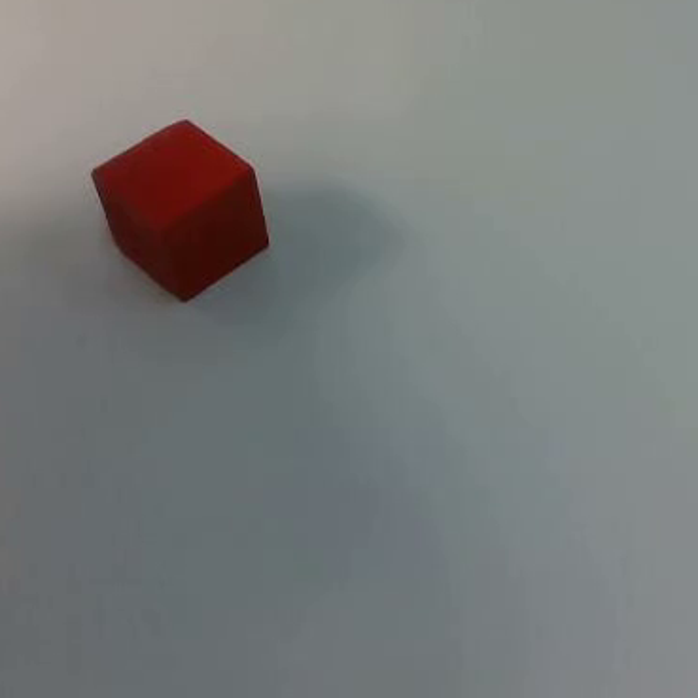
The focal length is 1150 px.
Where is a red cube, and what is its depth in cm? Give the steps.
Pixel: (182, 207)
Opposite edges: (141, 142), (228, 272)
Span in pixels = sqrt((228 - 141)^2 + (272 - 142)^2) = 156 px
True span: about 6.7 cm
Depth = focal length * true span / span in pixels = 1150 * 6.7 / 156 = 49.4 cm
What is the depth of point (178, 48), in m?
0.628
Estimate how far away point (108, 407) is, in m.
0.472
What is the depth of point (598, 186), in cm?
55.6
